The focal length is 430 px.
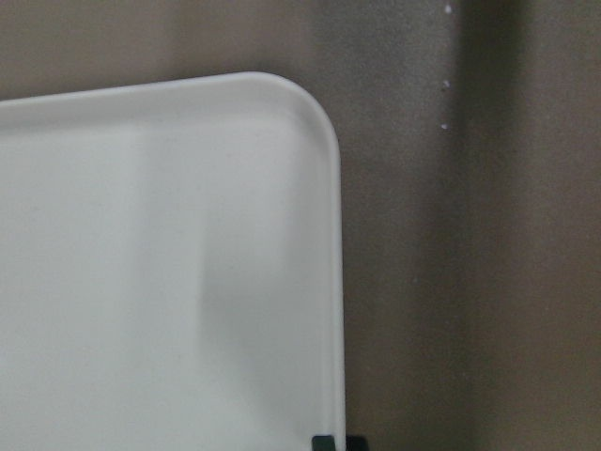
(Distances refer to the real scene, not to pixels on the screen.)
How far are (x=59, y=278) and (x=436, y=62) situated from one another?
0.189 metres

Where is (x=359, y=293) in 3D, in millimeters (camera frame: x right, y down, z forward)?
(23, 28, 176)

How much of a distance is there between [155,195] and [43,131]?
66 mm

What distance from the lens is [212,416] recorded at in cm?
18.2

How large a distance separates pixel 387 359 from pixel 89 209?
0.478 feet

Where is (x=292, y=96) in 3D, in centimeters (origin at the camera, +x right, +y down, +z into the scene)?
(-0.4, -5.2, 17.8)

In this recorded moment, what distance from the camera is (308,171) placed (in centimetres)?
17.9

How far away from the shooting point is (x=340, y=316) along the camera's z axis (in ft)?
0.570

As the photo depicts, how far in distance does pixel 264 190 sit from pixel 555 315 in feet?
0.402

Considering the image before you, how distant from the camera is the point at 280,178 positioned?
181 mm

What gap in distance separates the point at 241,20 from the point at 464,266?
14.0 centimetres

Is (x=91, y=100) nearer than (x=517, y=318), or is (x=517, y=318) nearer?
(x=517, y=318)

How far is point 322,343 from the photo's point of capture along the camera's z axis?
6.86 inches

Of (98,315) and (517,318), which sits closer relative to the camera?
(517,318)

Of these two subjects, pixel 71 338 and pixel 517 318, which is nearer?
pixel 517 318

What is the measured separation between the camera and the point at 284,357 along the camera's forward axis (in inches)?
6.98

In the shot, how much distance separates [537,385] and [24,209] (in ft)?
0.762

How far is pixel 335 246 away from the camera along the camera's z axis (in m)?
0.175

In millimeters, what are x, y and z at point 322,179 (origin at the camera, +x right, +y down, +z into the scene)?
(9, -18, 178)

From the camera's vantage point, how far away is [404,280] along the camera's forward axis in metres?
0.173

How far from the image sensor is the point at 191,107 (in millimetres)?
189
